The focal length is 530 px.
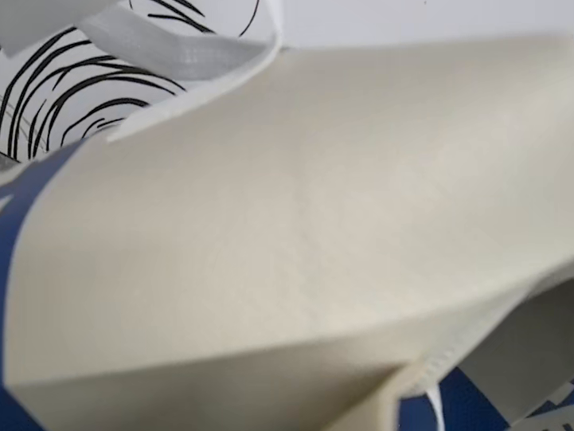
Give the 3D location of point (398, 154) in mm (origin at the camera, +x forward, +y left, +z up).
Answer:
(66, -11, 6)

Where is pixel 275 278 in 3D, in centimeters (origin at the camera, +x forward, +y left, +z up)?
(6.2, 0.2, -0.7)

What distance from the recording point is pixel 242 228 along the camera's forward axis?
0.064 meters

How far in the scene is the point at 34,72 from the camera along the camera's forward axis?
1.634 ft

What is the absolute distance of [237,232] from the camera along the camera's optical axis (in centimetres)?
6.4

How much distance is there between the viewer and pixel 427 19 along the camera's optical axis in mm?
565

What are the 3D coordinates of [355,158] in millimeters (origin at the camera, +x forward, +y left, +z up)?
(66, -6, 5)

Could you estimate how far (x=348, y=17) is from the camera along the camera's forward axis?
21.59 inches

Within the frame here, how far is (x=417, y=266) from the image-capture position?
62mm

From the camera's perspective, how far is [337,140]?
0.068 m

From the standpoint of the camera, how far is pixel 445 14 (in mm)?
566

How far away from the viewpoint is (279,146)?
69 mm
